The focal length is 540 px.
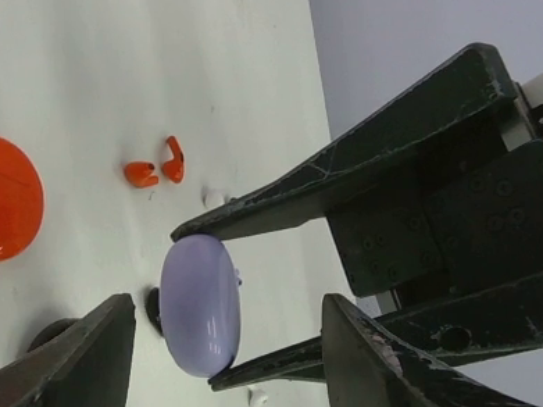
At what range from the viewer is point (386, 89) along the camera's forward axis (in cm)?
82.8

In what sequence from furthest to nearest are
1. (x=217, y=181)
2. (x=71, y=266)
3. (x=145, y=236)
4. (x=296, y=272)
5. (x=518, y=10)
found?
(x=518, y=10)
(x=296, y=272)
(x=217, y=181)
(x=145, y=236)
(x=71, y=266)

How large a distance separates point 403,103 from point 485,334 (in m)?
0.078

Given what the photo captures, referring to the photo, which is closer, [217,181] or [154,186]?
[154,186]

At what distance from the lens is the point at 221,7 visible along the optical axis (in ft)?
1.566

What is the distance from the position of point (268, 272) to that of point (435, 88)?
0.340 metres

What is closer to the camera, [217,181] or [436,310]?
[436,310]

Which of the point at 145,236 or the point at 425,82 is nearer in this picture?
the point at 425,82

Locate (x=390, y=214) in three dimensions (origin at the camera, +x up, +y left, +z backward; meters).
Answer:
(-0.005, -0.046, -0.215)

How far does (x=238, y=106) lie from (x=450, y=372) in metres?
0.410

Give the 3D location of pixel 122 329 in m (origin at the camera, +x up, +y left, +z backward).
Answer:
(-0.030, 0.036, -0.127)

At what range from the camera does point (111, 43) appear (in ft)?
1.026

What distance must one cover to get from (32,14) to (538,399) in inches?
32.52

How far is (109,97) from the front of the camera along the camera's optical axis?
0.992ft

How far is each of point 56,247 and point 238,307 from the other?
0.110 meters

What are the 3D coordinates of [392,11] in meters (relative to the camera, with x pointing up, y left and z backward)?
(0.276, -0.173, -0.809)

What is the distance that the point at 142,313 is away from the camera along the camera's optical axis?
0.305m

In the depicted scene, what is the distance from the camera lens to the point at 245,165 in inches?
18.85

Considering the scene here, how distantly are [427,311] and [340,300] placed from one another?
1.97 inches

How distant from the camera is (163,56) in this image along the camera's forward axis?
36.7 centimetres

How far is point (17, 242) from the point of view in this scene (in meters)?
0.203

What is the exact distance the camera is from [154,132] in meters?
0.344

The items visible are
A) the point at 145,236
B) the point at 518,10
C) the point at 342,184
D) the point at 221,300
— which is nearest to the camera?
the point at 221,300
